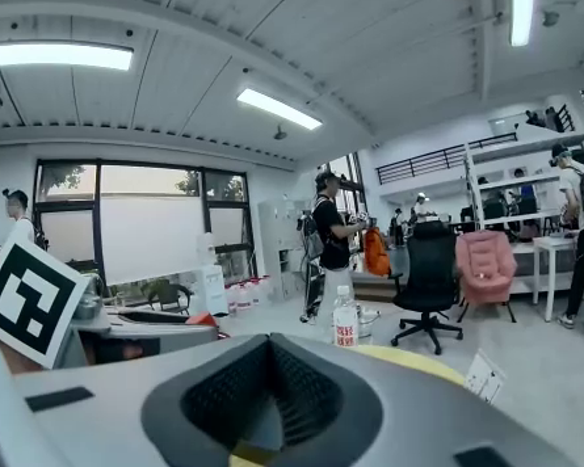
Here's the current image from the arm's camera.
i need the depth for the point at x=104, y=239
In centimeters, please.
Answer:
It's about 207.5 centimeters away.
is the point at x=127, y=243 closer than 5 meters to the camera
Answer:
yes
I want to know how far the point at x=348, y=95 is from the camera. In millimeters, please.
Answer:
Close to 2377 millimeters.
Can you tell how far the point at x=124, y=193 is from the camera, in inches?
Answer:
91.9 inches, roughly.
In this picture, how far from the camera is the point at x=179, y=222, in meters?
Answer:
The camera is 2.932 meters from the point at x=179, y=222.
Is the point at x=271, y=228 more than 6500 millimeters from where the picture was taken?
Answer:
no
